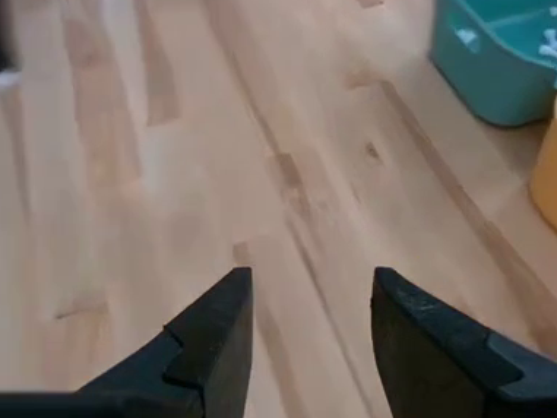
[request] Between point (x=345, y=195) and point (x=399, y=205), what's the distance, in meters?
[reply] 0.039 meters
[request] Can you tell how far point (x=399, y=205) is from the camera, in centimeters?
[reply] 34.5 centimeters
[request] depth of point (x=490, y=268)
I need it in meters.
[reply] 0.316 meters
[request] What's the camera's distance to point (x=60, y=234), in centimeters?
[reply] 33.6 centimeters
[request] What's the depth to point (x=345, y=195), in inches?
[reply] 13.8 inches
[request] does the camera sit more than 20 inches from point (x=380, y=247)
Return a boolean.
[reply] false
